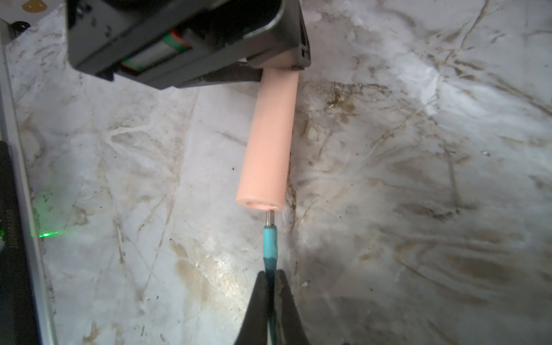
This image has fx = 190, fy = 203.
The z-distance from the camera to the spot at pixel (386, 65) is 13.8 centimetres.
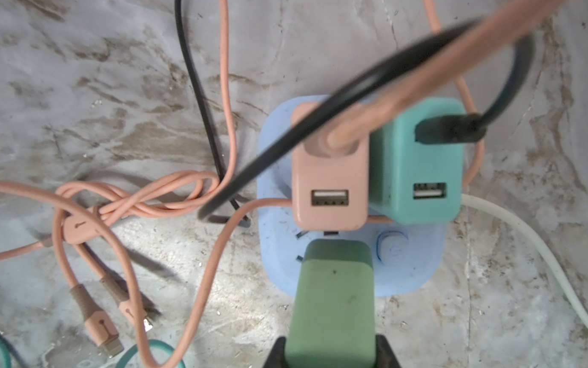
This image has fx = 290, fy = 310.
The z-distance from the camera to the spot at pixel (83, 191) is 17.7 centimetres.
